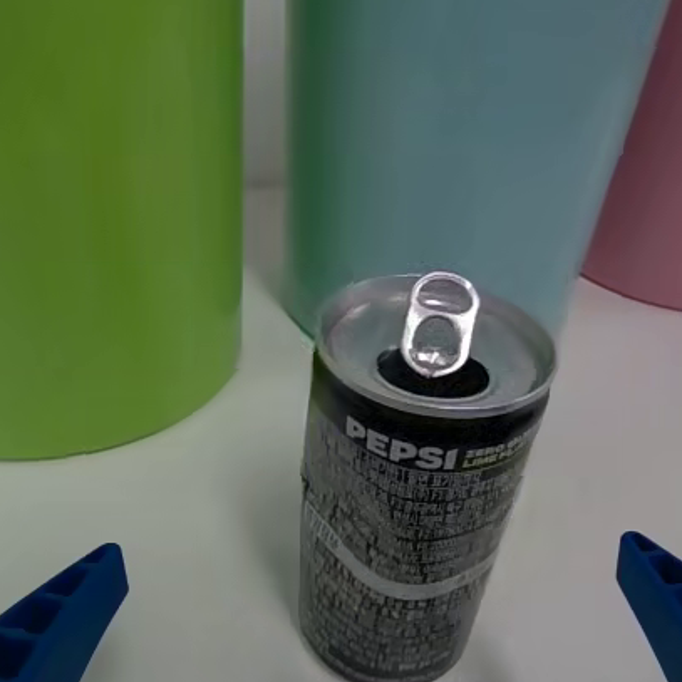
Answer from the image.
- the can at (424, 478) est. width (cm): 5.0
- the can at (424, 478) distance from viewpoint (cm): 13.0
